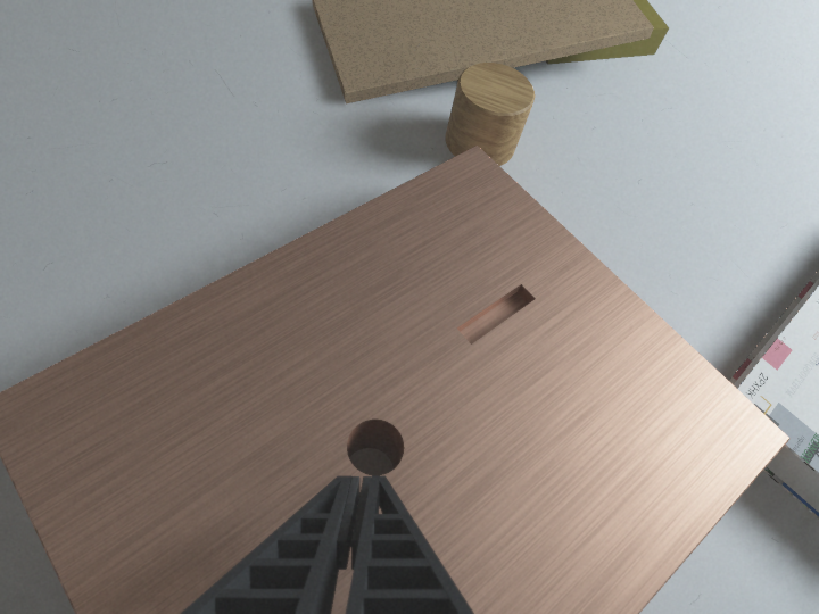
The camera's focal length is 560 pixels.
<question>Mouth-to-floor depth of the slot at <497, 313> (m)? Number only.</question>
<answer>0.005</answer>
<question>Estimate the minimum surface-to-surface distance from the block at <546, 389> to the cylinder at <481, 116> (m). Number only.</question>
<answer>0.017</answer>
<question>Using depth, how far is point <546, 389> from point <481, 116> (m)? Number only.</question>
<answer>0.121</answer>
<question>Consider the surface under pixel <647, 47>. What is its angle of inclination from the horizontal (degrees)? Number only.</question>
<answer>90</answer>
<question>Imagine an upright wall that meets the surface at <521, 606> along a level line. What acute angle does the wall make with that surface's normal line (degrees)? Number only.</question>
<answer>0</answer>
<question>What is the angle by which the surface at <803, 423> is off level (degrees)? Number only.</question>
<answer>0</answer>
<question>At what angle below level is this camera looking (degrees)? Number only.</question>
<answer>59</answer>
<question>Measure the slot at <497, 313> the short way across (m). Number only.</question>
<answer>0.007</answer>
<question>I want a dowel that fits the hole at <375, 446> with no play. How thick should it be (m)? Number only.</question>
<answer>0.016</answer>
